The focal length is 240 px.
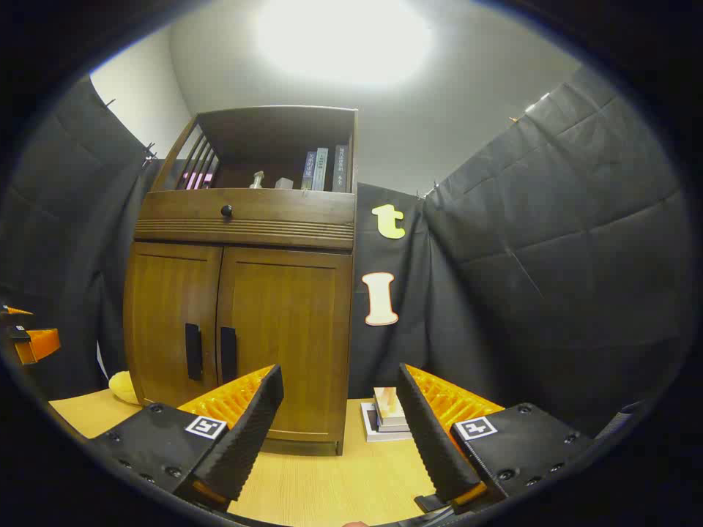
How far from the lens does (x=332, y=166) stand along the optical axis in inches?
27.50

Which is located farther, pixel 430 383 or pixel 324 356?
pixel 324 356

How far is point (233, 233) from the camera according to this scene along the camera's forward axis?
1.461ft

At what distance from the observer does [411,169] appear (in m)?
1.52

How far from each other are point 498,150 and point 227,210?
1.02m

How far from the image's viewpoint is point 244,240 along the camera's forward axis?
17.56 inches

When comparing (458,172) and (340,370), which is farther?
(458,172)

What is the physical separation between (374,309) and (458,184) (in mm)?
853

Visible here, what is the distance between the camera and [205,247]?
43.5 centimetres

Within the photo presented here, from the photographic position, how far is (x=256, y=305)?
429 mm

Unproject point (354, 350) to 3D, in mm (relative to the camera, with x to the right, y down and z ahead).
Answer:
(19, 479, 1057)

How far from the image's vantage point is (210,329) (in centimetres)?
40.7

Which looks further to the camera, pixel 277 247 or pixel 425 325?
pixel 425 325

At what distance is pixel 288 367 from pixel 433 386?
38.1 centimetres

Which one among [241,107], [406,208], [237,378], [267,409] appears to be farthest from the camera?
[406,208]

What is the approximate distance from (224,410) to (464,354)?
0.99m

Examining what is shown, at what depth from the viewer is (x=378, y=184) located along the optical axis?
1.55 m

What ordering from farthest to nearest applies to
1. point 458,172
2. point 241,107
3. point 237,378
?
point 458,172 → point 241,107 → point 237,378

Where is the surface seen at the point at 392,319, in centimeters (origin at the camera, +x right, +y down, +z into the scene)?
(21.0, 31.8, 113.0)

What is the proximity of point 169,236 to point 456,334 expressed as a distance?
43.20 inches

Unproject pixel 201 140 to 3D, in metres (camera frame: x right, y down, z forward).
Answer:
(-0.581, -0.555, 0.657)

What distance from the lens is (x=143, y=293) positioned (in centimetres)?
37.6

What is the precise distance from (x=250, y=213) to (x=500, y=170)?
3.009 ft
